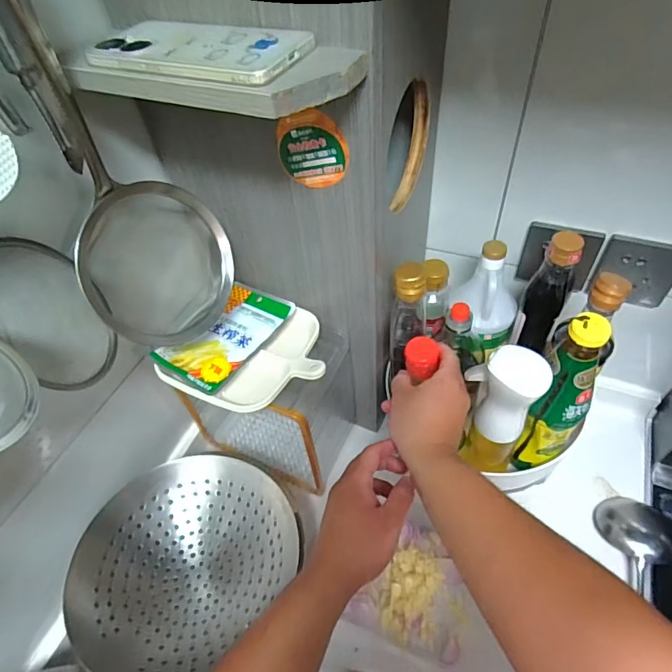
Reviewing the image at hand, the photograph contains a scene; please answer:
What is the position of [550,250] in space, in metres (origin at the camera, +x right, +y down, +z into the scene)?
(0.240, -0.096, 0.514)

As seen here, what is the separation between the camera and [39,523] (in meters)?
0.495

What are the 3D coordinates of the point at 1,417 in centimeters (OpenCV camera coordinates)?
(-23.9, 5.8, 32.9)

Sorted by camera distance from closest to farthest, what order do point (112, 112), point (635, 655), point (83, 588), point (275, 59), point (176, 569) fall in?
point (635, 655), point (275, 59), point (112, 112), point (83, 588), point (176, 569)

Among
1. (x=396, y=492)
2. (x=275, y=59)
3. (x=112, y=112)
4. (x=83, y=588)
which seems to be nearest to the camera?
(x=275, y=59)

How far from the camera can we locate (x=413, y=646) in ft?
1.794

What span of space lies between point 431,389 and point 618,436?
520 mm

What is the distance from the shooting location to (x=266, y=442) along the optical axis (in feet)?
2.386

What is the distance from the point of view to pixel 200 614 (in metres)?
0.531

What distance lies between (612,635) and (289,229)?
0.420 m

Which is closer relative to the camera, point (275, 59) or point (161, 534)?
point (275, 59)

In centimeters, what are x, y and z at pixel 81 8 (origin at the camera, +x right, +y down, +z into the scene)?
(-21.2, -27.2, 38.2)

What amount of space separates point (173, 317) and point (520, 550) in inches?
15.08

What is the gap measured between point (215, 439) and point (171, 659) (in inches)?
11.84

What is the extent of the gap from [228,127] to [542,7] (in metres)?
0.483

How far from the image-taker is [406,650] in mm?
547

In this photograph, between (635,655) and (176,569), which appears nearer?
(635,655)

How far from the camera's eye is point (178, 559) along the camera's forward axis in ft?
1.893

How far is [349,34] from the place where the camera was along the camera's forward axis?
0.320 metres

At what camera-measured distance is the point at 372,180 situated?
400 mm

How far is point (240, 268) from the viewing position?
585 millimetres

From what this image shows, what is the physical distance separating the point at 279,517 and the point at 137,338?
0.919ft

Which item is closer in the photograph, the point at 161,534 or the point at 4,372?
the point at 4,372
